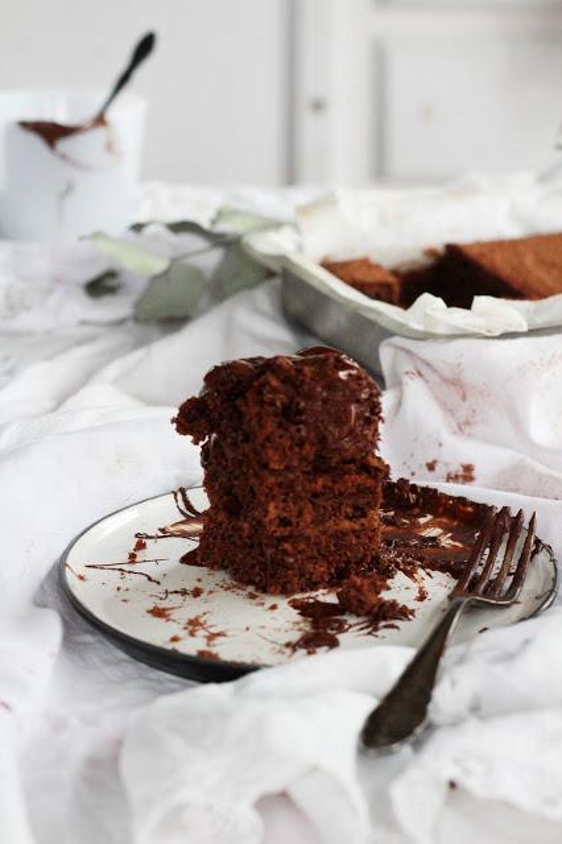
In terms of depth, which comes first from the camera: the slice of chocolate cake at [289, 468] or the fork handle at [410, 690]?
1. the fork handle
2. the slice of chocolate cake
1.
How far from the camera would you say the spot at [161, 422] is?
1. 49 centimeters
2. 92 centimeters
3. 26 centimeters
2.
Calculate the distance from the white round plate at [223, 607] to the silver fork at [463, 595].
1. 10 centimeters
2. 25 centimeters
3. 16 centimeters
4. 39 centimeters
1.
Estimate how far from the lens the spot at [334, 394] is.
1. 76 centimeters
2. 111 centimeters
1.
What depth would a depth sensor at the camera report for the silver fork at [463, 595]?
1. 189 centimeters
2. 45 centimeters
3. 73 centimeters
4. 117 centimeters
3.
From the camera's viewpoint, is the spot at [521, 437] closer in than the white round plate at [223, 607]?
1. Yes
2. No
2.
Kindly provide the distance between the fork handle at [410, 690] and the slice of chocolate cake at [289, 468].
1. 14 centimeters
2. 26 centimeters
1.
